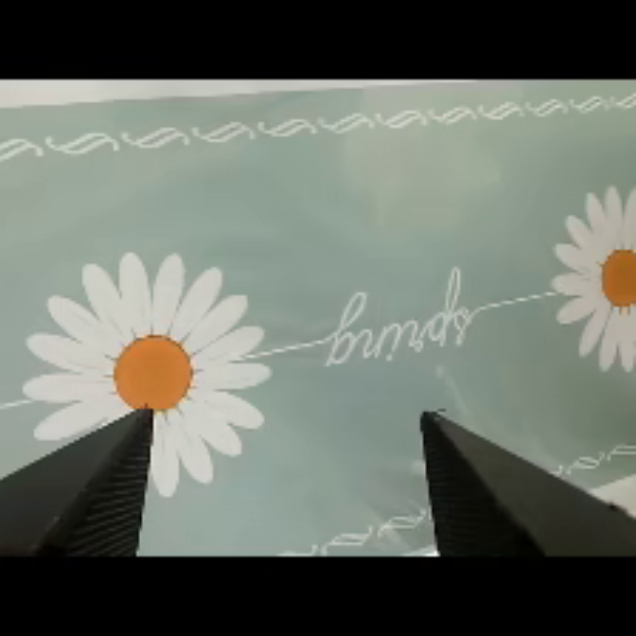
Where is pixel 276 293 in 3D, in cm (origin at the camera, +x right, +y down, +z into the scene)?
(-1.0, -1.9, 35.8)

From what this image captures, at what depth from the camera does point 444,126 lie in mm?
396

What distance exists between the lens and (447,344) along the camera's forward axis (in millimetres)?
401

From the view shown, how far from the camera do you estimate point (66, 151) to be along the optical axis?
316mm

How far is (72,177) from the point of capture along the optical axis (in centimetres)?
31.7

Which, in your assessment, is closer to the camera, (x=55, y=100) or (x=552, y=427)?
(x=55, y=100)

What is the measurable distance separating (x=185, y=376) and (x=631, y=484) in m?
0.317

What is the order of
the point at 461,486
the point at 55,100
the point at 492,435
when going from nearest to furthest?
the point at 461,486 < the point at 55,100 < the point at 492,435

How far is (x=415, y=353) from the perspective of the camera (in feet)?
1.287

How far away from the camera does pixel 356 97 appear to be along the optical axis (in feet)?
1.224

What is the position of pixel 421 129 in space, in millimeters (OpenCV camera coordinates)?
(72, -114, 390)

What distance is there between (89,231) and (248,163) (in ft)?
0.288

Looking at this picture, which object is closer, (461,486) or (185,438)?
(461,486)

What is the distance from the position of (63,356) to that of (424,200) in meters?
0.215

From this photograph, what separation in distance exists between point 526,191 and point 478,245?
5.0cm

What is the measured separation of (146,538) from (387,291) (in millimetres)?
183

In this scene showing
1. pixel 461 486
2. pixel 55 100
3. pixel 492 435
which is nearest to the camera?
pixel 461 486

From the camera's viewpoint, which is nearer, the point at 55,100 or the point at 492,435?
the point at 55,100

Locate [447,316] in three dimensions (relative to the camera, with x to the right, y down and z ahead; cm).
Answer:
(8.8, -0.7, 40.0)

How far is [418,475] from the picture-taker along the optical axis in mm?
394

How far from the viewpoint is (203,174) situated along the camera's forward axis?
1.120ft

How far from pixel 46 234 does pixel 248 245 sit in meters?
0.098

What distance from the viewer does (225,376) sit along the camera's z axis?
0.348 metres
